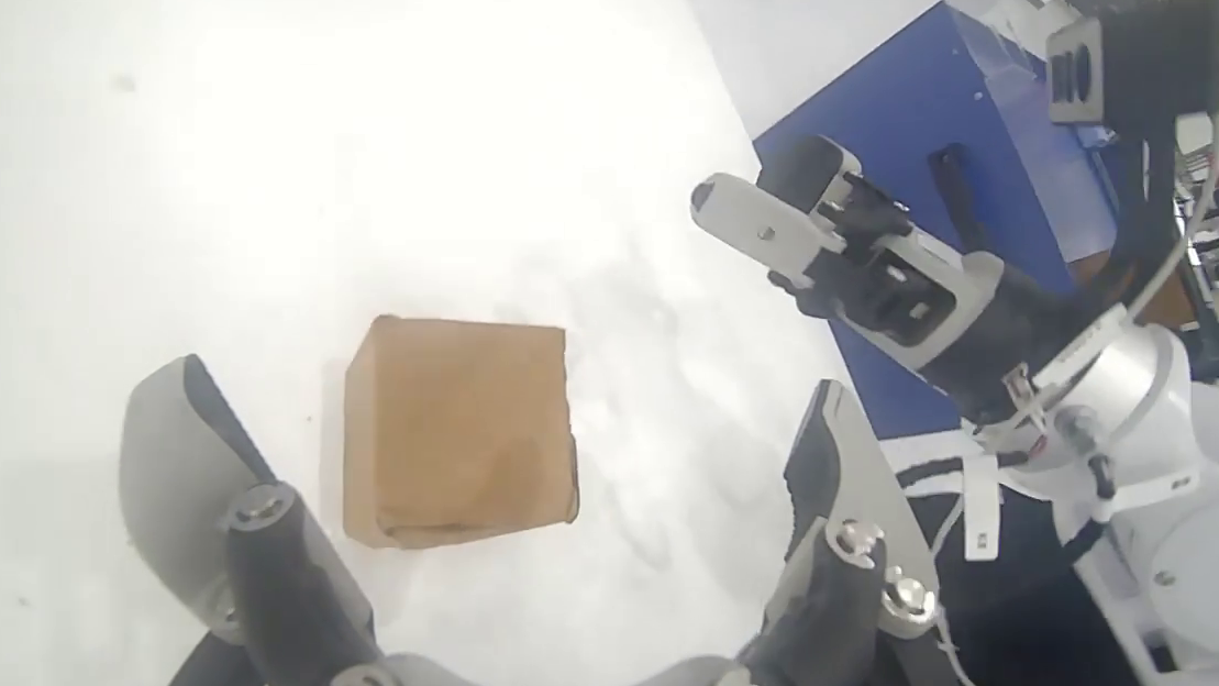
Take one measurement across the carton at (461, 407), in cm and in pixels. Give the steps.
Real size ≈ 8.3 cm
Endpoints: (461, 321), (461, 543)
Apparent size = 543 - 321 = 222 px
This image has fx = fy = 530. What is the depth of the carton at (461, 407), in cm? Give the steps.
Distance = focal length · real size / apparent size = 530 · 8.3 / 222 = 19.8 cm
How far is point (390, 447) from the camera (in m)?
0.182
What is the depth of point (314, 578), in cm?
7.2
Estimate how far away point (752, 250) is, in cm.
19.2
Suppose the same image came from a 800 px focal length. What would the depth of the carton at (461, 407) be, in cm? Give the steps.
Distance = focal length · real size / apparent size = 800 · 8.3 / 222 = 29.9 cm
